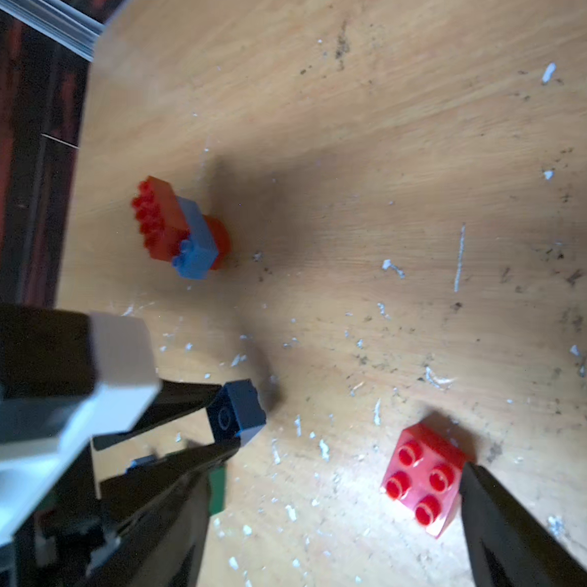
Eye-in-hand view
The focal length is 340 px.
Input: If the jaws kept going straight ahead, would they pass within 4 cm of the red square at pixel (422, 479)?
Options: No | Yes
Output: No
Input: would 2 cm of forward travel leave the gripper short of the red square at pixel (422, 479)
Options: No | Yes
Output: Yes
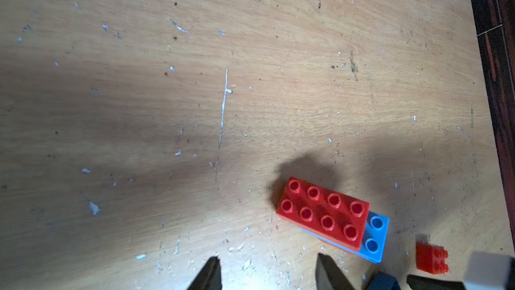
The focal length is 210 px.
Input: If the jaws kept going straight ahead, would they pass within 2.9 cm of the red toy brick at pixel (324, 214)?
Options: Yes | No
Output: No
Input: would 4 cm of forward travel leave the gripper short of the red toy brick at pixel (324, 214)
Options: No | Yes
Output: Yes
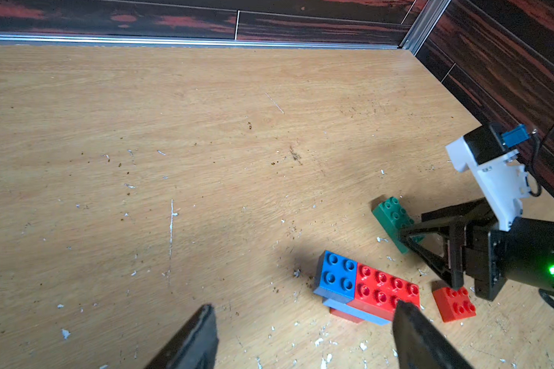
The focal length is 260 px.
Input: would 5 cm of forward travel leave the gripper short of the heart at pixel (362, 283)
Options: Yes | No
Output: Yes
